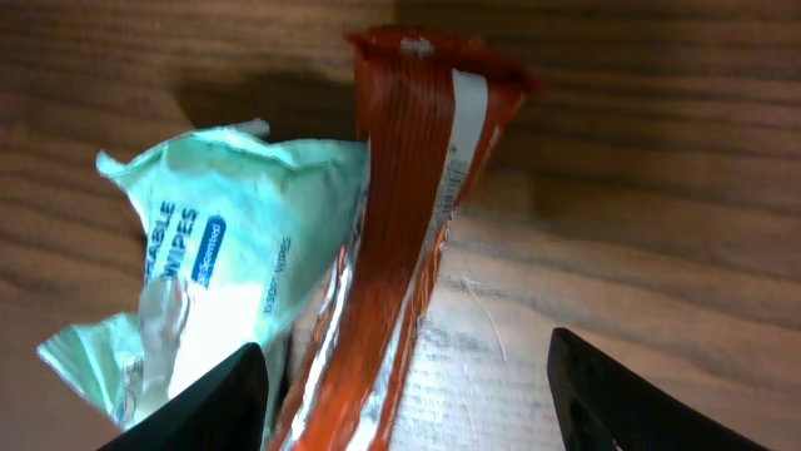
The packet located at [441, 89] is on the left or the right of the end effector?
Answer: It's right for the packet located at [441, 89].
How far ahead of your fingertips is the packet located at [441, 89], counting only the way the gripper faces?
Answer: About 0.028 m along the axis.
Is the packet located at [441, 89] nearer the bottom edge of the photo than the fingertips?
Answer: No.
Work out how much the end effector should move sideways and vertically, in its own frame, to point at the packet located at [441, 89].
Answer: It's 0.010 m right and 0.060 m up.
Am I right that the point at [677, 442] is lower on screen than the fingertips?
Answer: Yes.
